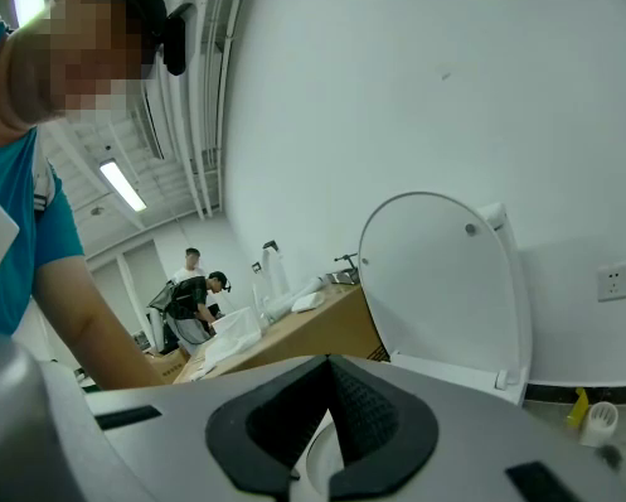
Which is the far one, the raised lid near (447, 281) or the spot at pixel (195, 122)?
It would be the spot at pixel (195, 122).
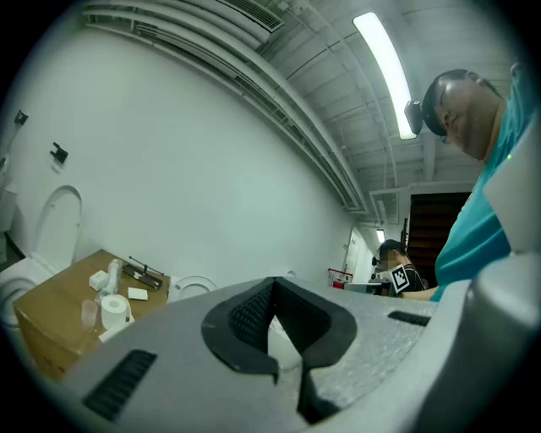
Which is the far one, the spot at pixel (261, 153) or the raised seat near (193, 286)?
It would be the spot at pixel (261, 153).
